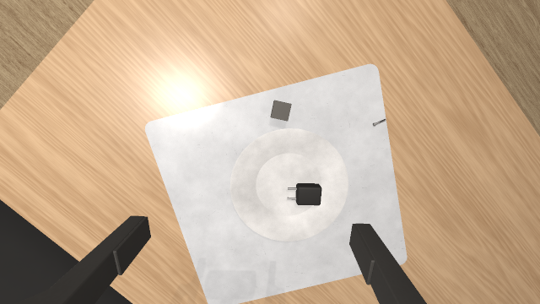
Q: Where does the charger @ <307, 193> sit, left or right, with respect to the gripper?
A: right
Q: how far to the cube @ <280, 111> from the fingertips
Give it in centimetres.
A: 29.5 centimetres
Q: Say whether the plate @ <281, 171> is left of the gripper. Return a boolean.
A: false
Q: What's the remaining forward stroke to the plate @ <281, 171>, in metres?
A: 0.305 metres
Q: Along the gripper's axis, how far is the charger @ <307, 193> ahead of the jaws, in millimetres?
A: 279 millimetres
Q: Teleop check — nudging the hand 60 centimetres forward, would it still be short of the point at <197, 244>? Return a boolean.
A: false
